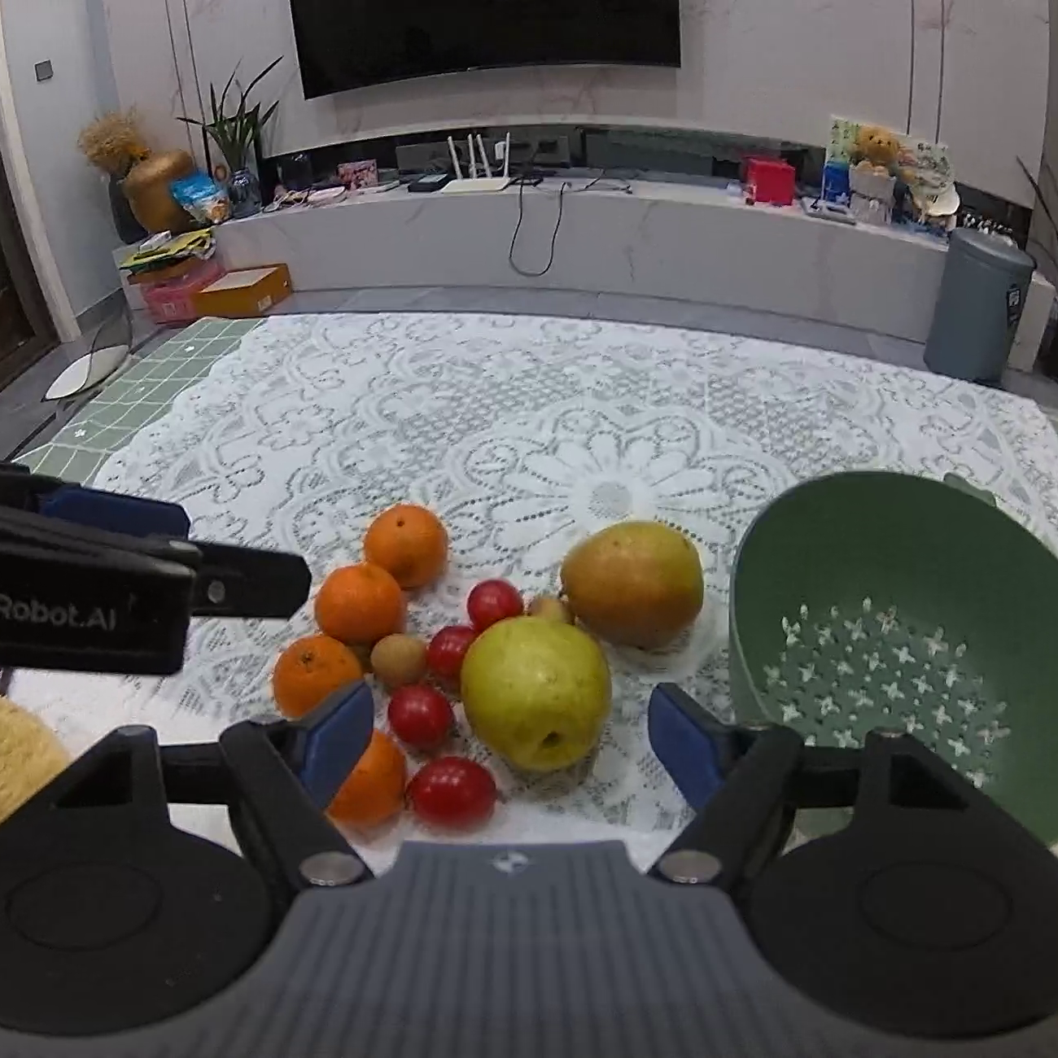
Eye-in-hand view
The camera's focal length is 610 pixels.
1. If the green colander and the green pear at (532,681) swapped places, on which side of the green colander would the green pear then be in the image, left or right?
right
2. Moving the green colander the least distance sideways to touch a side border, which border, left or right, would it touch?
right
